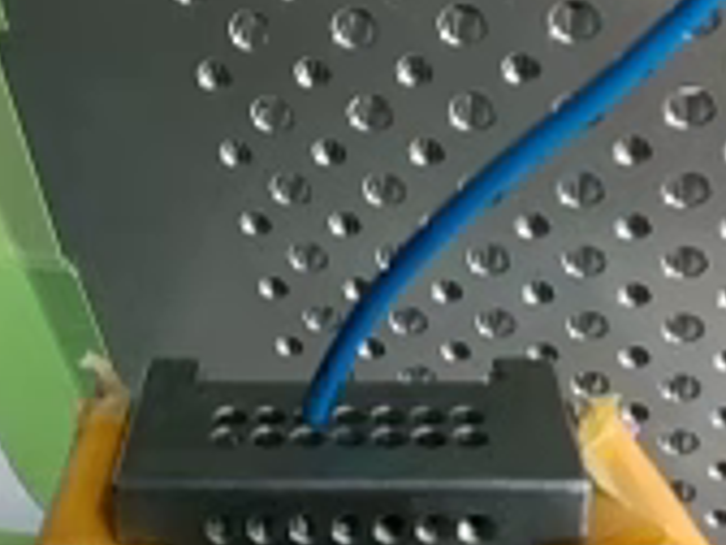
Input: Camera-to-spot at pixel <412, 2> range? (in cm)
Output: 23.6 centimeters
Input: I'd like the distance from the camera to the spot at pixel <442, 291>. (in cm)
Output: 29.4 centimeters
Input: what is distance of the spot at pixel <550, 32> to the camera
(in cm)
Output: 23.7 centimeters
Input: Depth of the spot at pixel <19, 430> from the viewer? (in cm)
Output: 36.0 centimeters
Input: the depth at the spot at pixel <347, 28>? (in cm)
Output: 24.5 centimeters
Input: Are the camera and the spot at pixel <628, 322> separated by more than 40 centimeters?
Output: No
